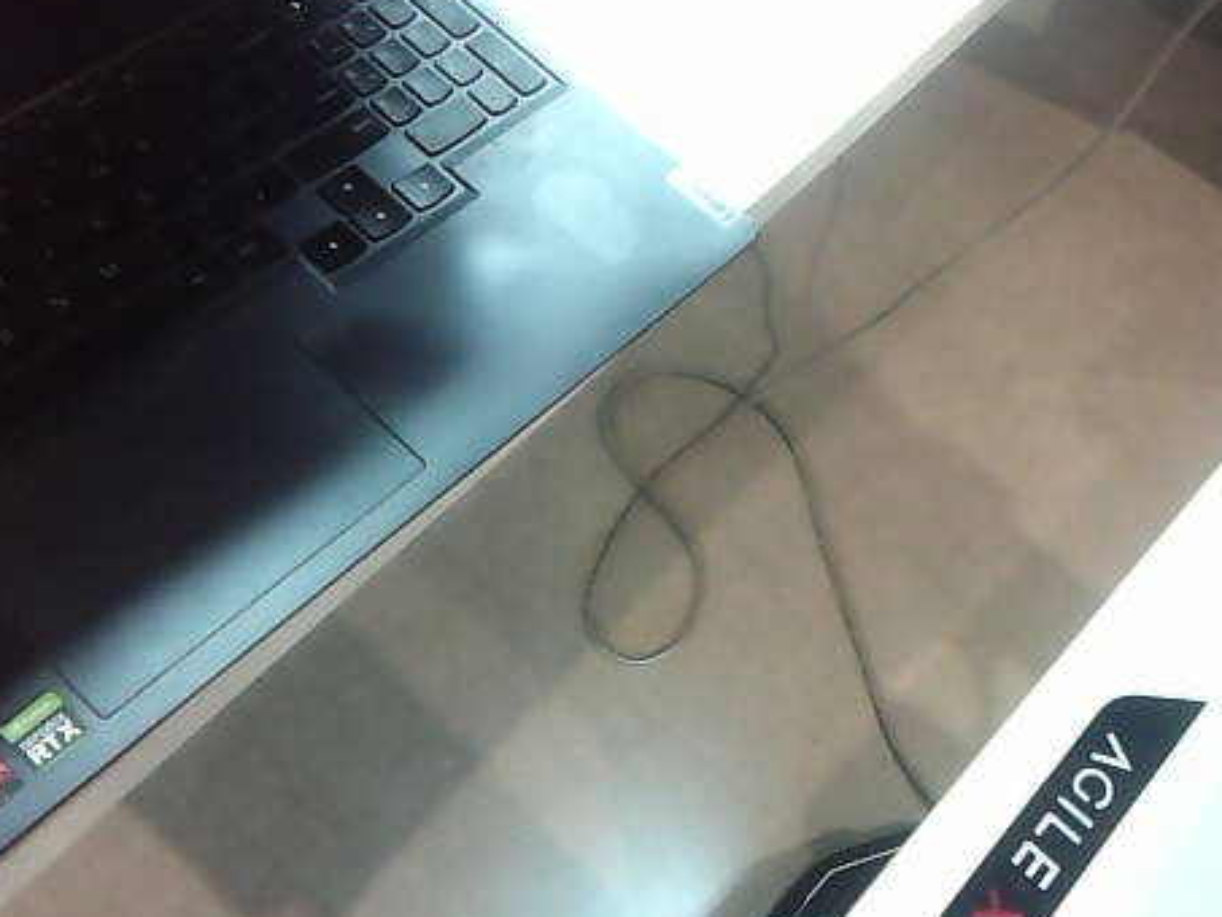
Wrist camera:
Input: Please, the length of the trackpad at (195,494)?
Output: 117 millimeters
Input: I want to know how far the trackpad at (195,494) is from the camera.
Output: 383 millimeters
